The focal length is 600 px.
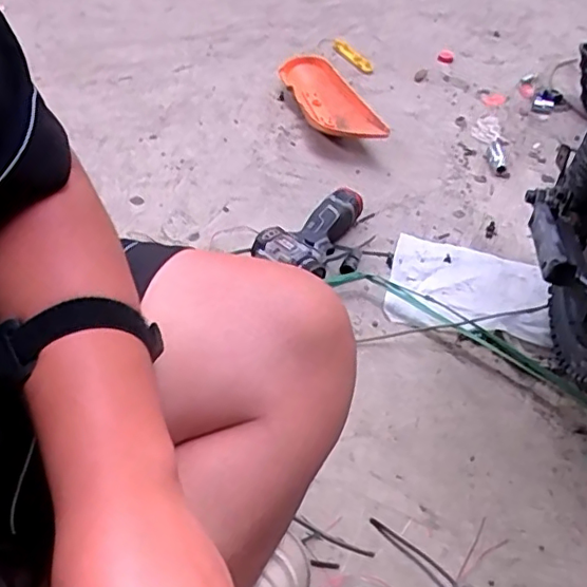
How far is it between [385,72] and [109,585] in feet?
3.475

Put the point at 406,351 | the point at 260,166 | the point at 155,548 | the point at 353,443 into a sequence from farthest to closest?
the point at 260,166, the point at 406,351, the point at 353,443, the point at 155,548

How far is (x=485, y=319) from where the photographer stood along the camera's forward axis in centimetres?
76.2

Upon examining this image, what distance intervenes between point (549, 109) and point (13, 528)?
3.540ft

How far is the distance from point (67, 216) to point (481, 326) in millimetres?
556

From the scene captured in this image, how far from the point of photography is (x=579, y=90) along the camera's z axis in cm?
109.3

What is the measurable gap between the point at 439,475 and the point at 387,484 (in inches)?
2.35

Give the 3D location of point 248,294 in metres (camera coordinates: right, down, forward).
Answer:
(-0.031, 0.000, 0.409)

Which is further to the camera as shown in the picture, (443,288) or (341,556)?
(443,288)

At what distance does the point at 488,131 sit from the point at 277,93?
0.383 metres

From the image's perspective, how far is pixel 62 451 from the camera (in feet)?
0.945

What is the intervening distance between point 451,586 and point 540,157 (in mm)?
736

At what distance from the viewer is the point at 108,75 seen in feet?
3.958

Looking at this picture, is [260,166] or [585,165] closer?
[585,165]

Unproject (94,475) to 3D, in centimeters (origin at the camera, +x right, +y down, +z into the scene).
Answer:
(-9.2, 8.4, 27.7)

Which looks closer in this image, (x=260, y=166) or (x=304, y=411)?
(x=304, y=411)

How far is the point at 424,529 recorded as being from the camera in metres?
0.607

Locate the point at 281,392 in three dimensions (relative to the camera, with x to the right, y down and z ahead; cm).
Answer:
(-0.8, 6.3, 38.6)

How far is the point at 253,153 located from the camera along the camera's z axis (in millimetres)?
1014

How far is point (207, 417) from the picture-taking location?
380 mm

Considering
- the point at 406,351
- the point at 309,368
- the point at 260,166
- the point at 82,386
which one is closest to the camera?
the point at 82,386

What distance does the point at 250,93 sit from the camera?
3.670 ft

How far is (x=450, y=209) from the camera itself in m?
0.932
